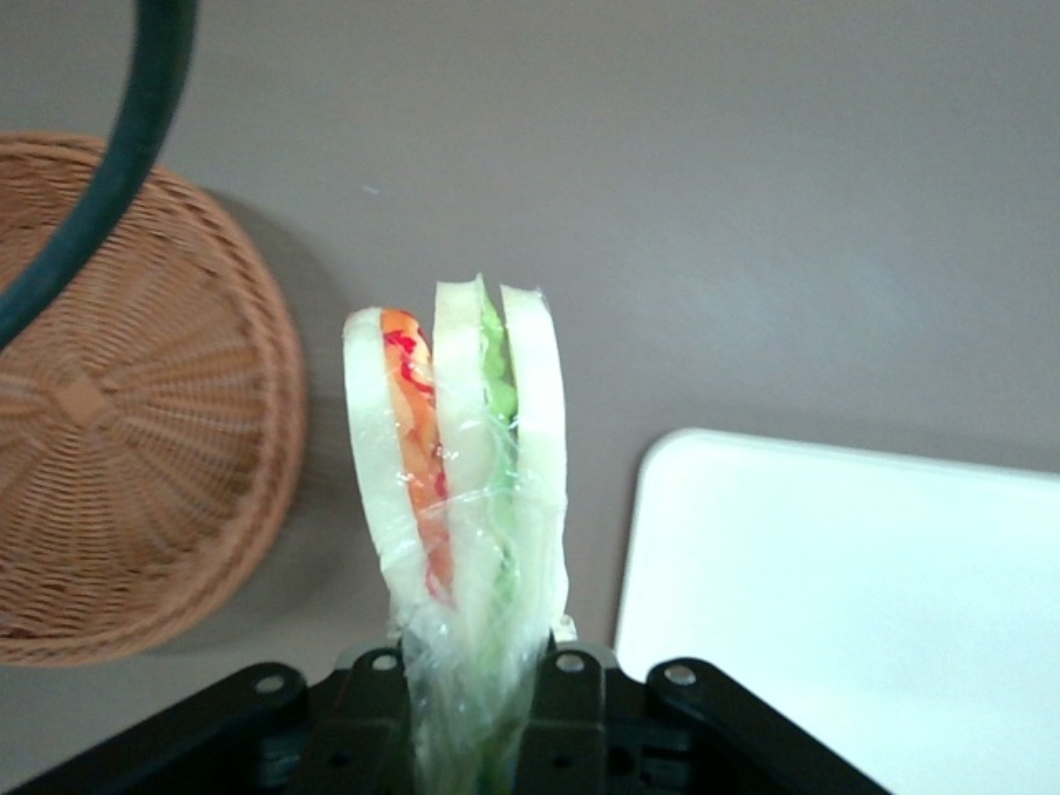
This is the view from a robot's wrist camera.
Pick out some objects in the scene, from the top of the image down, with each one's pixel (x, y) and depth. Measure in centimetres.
brown wicker basket: [153, 418], 38.4 cm
white rectangular tray: [903, 611], 40.6 cm

